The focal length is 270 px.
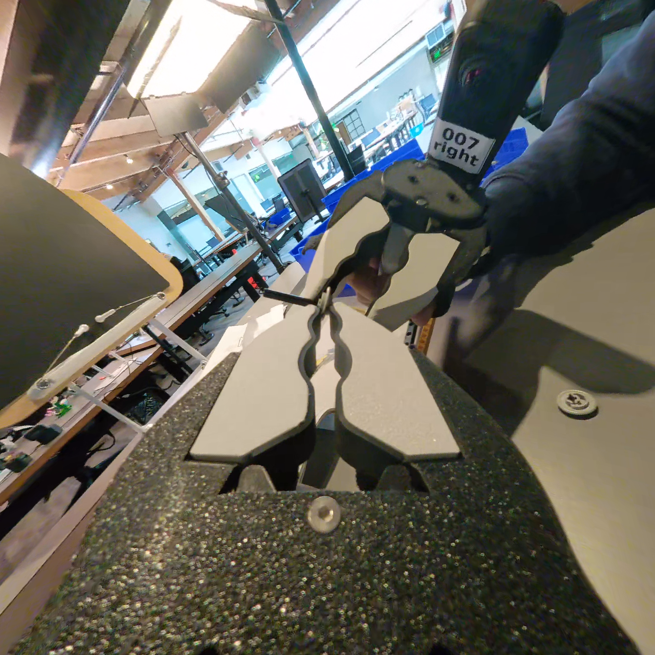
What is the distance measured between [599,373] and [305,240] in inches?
18.11

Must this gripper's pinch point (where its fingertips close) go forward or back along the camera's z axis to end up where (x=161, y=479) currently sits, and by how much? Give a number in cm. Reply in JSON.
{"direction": "back", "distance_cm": 8.5}

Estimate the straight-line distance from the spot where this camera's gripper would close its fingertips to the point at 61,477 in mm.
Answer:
1741

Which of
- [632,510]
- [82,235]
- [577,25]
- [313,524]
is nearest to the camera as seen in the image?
[313,524]

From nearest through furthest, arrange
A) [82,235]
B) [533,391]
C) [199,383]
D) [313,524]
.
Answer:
1. [313,524]
2. [199,383]
3. [533,391]
4. [82,235]

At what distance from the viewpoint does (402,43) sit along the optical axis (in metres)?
4.744

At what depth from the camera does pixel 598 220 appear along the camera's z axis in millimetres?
294

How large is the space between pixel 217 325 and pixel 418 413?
14.230 feet

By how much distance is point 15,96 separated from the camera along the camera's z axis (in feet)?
8.071

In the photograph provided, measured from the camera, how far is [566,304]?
240 millimetres

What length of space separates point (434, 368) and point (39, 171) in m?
4.960

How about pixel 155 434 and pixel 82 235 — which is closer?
pixel 155 434

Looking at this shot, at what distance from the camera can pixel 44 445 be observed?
1188mm

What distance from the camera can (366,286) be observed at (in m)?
0.222

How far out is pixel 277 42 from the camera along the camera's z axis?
4.694 m

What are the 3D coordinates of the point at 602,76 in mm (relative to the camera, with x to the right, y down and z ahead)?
(262, -239, 261)

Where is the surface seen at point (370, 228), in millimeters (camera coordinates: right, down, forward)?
(27, -62, 172)

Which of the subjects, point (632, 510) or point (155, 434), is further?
point (632, 510)

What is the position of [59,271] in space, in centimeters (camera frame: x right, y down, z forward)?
(-38.6, -8.1, 39.6)

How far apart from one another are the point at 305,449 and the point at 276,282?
772 millimetres

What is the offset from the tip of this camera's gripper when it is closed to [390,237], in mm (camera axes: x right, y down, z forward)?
(48, -57, 60)

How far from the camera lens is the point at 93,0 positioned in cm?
183.1

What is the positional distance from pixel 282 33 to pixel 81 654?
5.969 ft

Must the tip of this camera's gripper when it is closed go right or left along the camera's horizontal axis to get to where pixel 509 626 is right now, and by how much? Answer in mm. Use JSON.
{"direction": "right", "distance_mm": 26}

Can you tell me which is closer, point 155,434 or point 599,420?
point 155,434

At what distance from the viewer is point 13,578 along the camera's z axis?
33.5 centimetres
